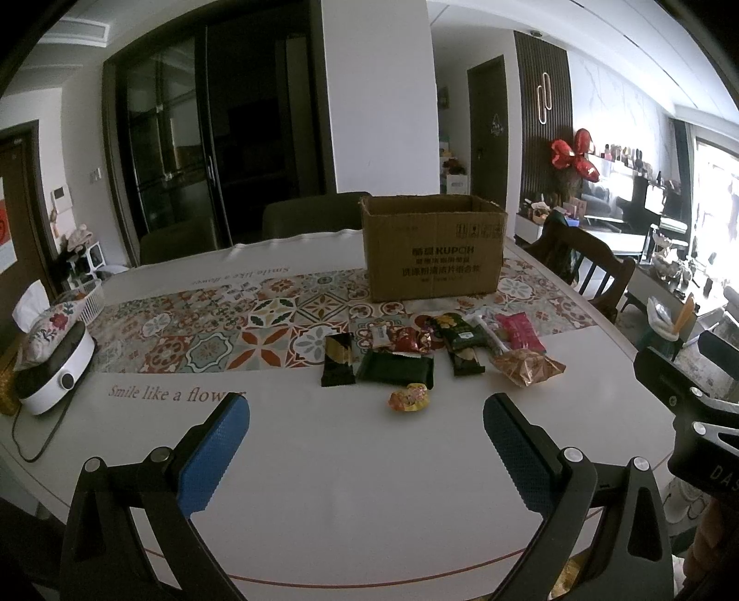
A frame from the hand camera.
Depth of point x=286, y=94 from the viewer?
Along the camera's viewing axis, point x=286, y=94 is 126 cm out.

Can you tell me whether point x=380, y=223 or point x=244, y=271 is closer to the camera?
Between point x=380, y=223 and point x=244, y=271, the one closer to the camera is point x=380, y=223.

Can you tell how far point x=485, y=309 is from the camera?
The camera's distance to point x=485, y=309 comes out to 44 cm.

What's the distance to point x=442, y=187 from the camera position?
The image puts point x=442, y=187 at a depth of 345 cm.

